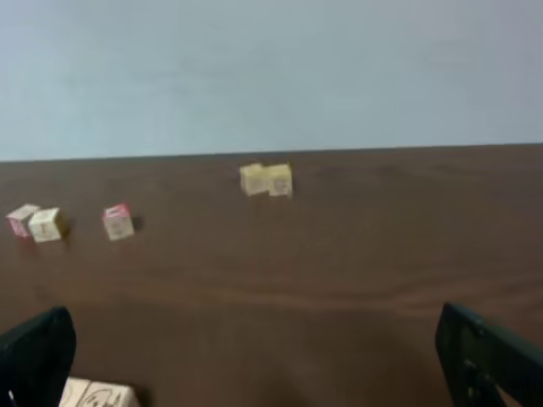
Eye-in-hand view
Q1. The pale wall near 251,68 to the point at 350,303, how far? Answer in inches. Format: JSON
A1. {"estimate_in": 15.0}

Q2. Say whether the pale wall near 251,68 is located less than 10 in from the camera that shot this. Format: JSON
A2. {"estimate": false}

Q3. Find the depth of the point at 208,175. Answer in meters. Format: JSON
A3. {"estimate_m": 0.553}

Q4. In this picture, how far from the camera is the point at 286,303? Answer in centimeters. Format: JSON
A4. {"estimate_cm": 32.5}

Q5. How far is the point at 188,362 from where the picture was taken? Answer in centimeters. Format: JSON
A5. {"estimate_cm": 28.0}

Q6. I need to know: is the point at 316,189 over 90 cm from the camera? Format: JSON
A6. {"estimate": false}

